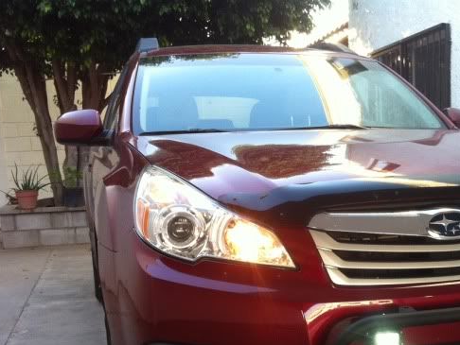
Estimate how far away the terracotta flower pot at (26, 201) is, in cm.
1016.4
